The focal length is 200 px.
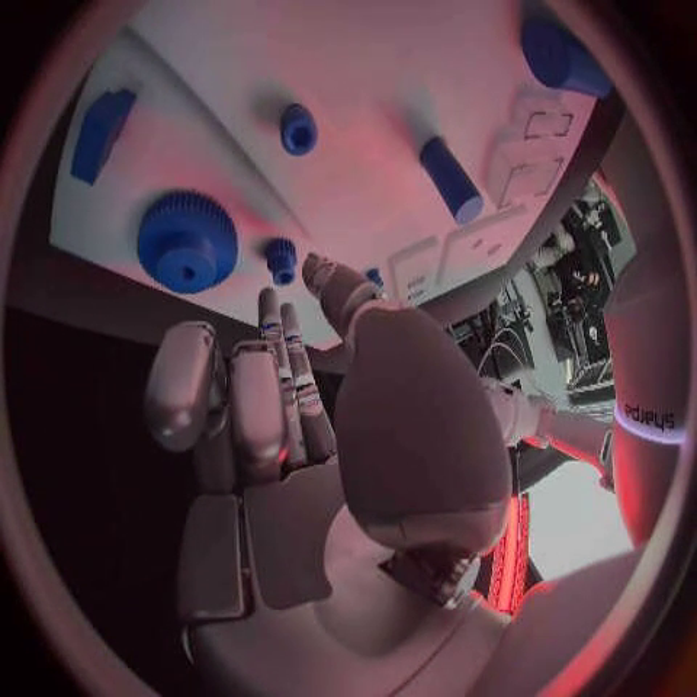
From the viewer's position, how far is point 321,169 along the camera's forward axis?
80mm

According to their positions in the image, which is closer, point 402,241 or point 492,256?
point 402,241

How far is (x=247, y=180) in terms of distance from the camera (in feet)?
0.260

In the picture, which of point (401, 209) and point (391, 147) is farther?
point (401, 209)

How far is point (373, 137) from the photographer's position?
0.230 feet

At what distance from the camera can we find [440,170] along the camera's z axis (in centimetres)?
7.2

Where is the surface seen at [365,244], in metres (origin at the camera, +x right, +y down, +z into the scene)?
(0.018, -0.070, 0.154)

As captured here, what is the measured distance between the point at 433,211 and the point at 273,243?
0.415 feet

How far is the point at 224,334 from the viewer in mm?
213

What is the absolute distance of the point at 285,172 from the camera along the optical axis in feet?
0.246

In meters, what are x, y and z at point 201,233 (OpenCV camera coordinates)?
(-0.072, -0.047, 0.077)

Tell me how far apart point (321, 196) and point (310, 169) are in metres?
0.018

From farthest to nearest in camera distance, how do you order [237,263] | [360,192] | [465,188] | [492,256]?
[492,256], [237,263], [360,192], [465,188]

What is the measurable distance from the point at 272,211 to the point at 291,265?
0.030m

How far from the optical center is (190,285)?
95 mm

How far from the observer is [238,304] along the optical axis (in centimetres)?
16.7
